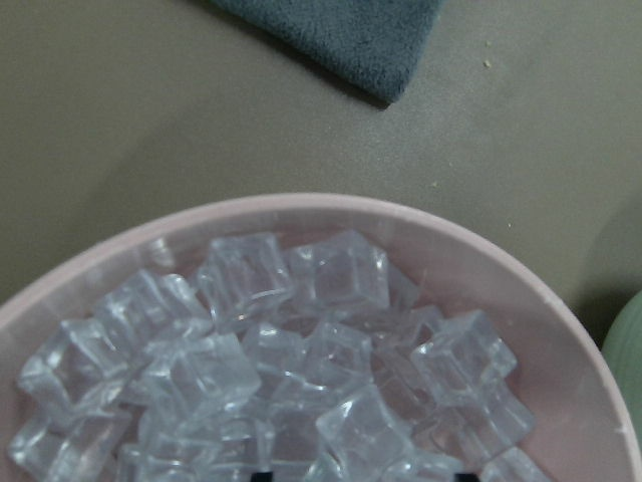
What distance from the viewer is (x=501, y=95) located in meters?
0.239

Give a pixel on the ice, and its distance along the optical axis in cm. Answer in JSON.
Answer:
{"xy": [301, 351], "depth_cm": 16.4}

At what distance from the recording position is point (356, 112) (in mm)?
218

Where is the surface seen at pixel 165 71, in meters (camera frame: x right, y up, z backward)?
(-0.067, 0.071, -0.196)

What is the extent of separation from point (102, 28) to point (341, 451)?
18.8cm

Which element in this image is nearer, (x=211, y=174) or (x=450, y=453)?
(x=450, y=453)

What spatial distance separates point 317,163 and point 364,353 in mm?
90

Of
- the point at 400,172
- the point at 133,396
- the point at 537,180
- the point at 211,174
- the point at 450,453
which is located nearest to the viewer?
the point at 133,396

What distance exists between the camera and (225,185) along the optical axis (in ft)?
0.663

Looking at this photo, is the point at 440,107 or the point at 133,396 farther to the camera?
the point at 440,107

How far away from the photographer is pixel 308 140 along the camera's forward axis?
0.212 m

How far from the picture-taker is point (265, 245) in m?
0.166

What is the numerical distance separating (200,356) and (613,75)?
0.865 feet

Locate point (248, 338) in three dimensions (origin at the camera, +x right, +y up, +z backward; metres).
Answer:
(-0.026, -0.034, -0.161)

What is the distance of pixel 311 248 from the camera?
0.564 feet

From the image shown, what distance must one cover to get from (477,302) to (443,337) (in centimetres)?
4.4

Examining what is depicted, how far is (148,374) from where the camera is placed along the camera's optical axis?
0.147m

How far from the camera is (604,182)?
0.841ft
